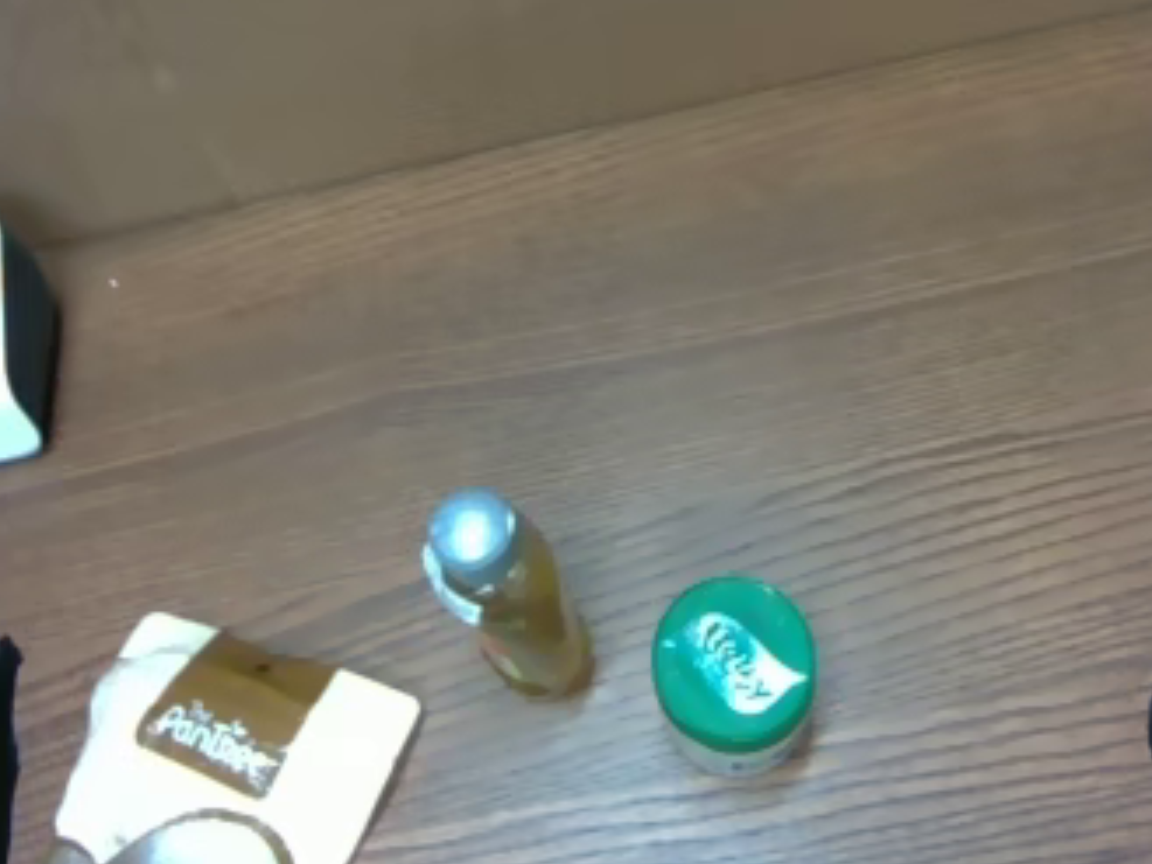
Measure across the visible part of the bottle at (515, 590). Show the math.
Actual size ~ 4.3 cm
Edges: (460, 618), (557, 569)
Apparent size = sqrt((557 - 460)**2 + (618 - 569)**2) = 109 px
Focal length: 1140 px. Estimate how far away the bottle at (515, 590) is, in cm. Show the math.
Depth = focal length * actual size / apparent size = 1140 * 4.3 / 109 = 45.0 cm
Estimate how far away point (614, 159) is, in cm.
69.5
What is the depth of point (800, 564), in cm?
55.1
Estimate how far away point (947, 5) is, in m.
0.683
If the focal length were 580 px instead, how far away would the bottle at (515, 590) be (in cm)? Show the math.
Depth = focal length * actual size / apparent size = 580 * 4.3 / 109 = 22.9 cm
